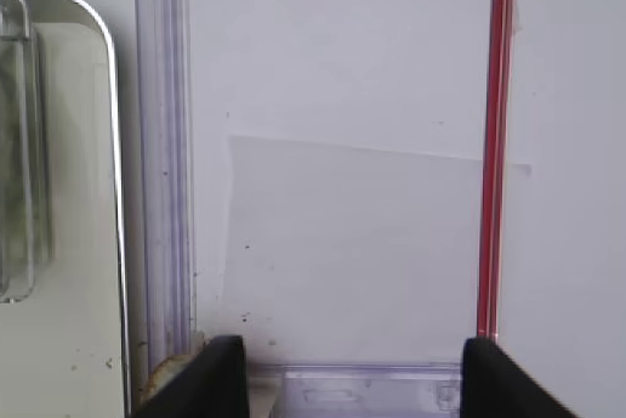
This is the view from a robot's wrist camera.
Taken left-right from the claw, the red strip seen at [501, 13] is located 74 mm to the right.
To aim directly at the red strip seen at [501, 13], the end effector must shift, in its own camera frame, up.
In the pointing direction, the distance still to close between the jaws and the red strip seen at [501, 13] is 215 mm.
